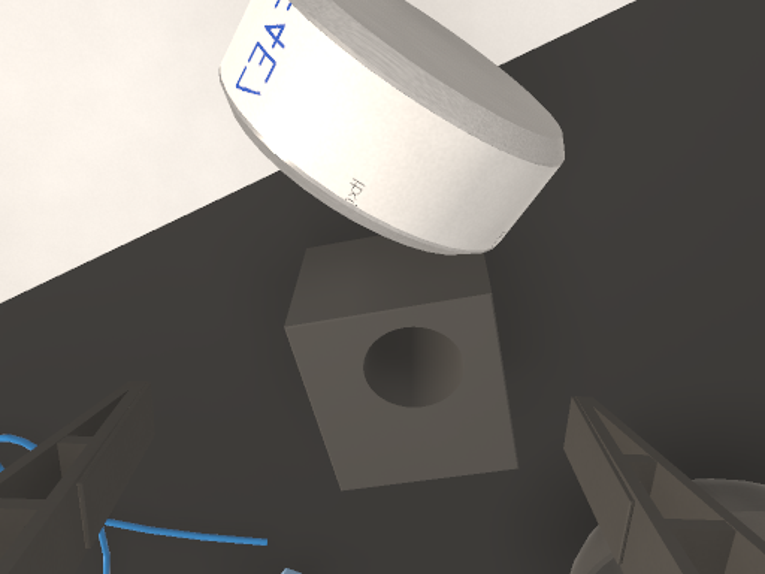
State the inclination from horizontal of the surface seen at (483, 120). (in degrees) 48 degrees
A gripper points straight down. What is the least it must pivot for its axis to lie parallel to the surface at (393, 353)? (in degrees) 0 degrees
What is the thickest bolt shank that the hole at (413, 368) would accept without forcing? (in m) 0.031 m
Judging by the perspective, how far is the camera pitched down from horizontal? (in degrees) 59 degrees
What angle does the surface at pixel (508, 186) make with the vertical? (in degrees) 52 degrees
